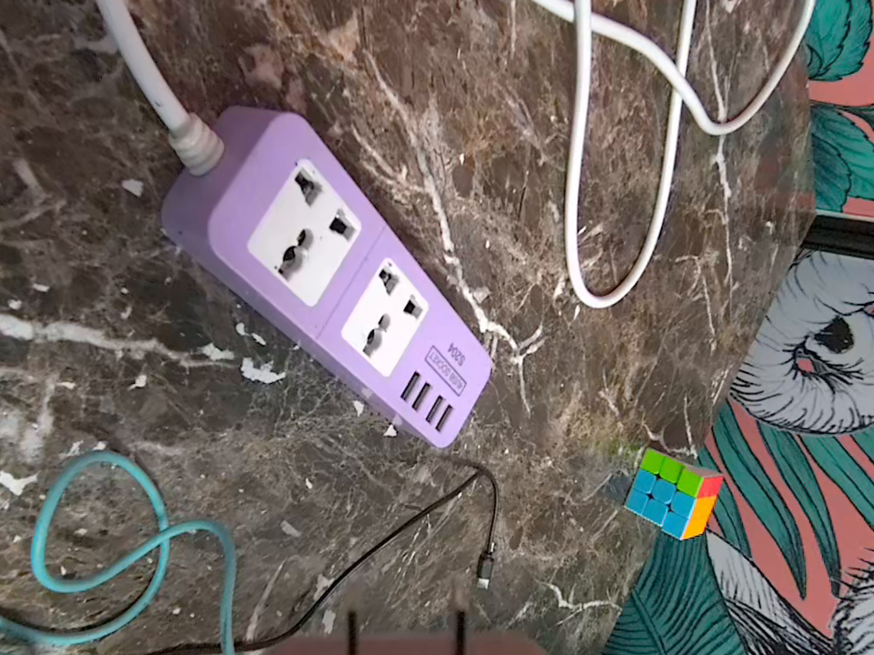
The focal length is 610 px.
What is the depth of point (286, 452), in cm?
26.6
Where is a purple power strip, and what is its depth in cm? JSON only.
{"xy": [277, 220], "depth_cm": 19.3}
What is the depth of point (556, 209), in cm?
34.8
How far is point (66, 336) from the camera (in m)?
0.190
